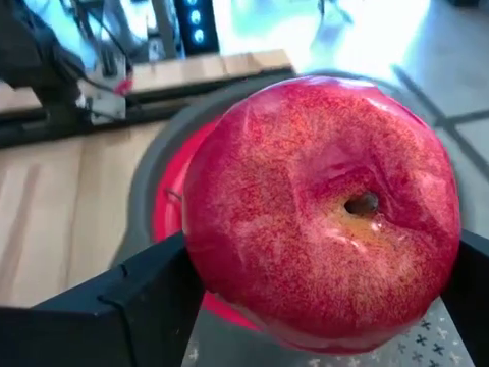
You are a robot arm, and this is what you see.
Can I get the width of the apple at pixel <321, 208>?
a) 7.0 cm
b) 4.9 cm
a

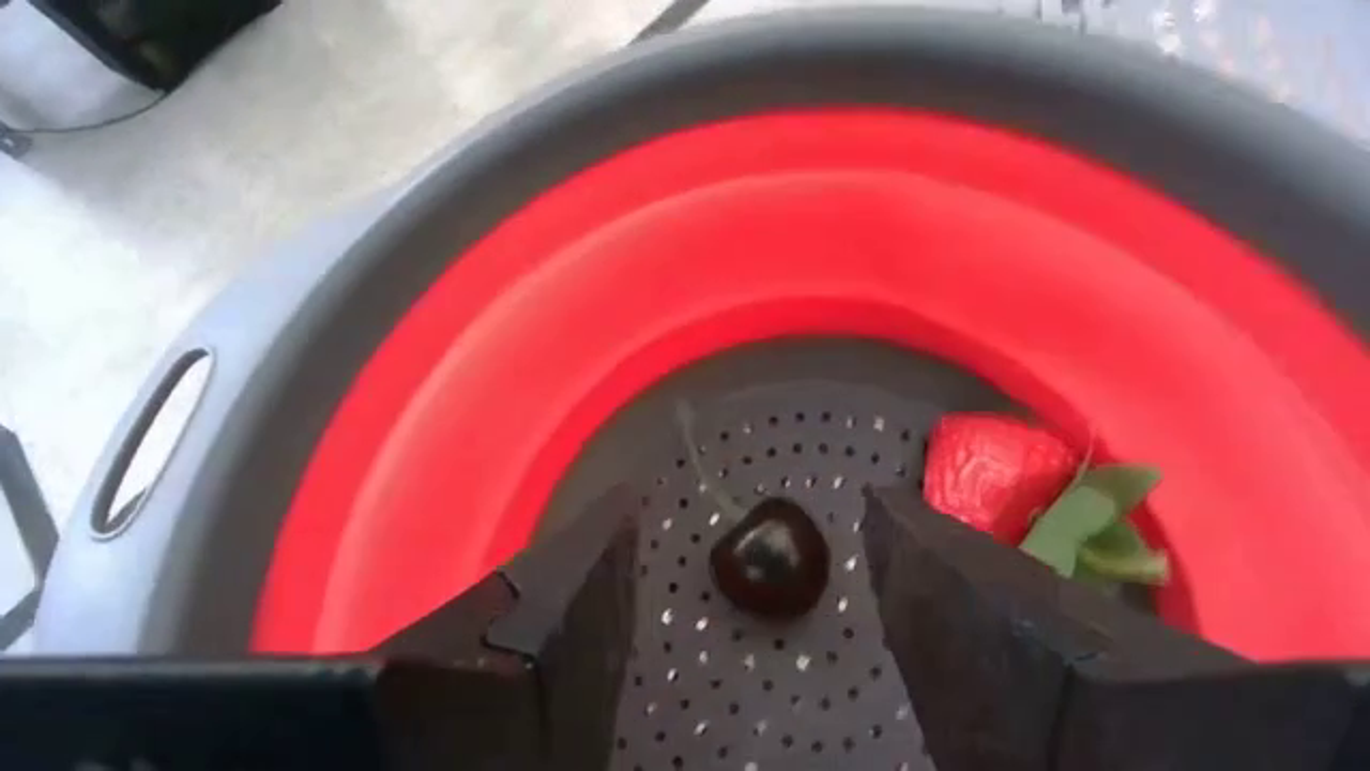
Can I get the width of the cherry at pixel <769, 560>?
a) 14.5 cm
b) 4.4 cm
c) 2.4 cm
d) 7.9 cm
c

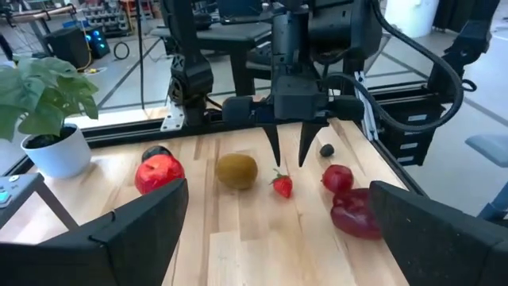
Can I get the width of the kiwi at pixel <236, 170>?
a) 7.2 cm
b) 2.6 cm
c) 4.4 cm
a

